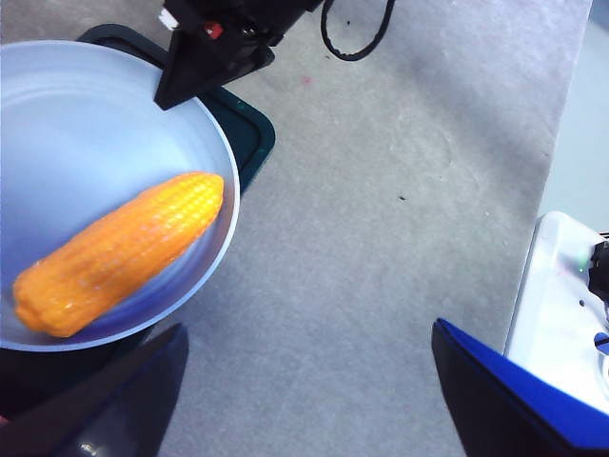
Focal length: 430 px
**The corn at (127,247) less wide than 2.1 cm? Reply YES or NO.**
NO.

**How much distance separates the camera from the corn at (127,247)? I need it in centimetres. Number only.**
24.5

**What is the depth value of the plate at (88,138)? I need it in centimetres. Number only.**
30.2

